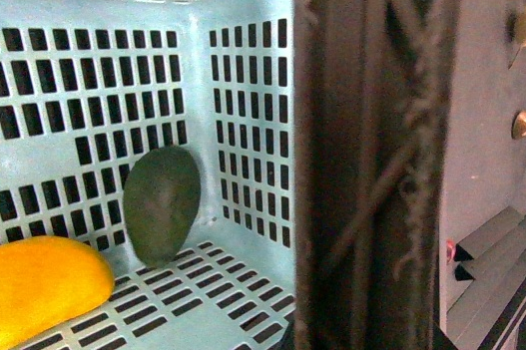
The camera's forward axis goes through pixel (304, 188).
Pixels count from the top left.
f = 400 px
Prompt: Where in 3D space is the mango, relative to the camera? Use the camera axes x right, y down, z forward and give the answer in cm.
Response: (-16.9, 7.1, 24.8)

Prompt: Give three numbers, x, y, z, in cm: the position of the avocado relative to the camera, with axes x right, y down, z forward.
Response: (-11.0, 2.2, 30.7)

